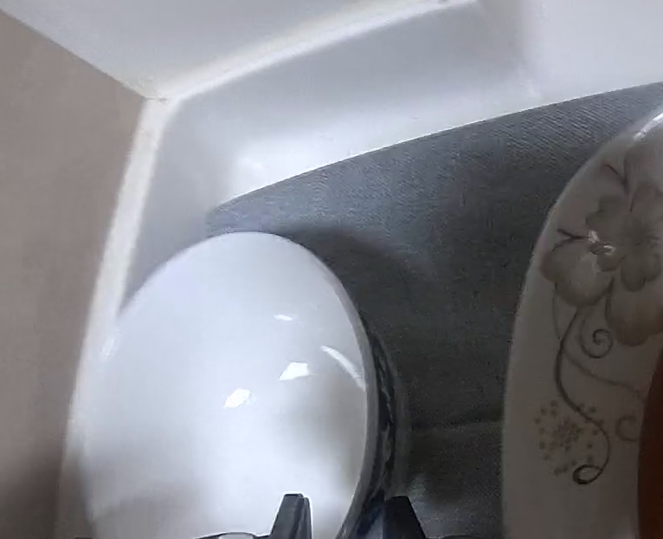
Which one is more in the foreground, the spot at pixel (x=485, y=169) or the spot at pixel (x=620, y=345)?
The spot at pixel (x=620, y=345)
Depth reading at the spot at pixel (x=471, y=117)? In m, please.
0.254 meters
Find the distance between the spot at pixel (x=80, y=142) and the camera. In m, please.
0.252 meters
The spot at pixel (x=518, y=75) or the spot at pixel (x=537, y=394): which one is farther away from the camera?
The spot at pixel (x=518, y=75)
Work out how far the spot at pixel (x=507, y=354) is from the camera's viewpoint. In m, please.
0.207 meters
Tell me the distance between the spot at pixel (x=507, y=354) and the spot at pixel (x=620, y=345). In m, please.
0.046 meters
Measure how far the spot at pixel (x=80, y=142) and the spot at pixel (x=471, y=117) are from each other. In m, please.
0.160 meters
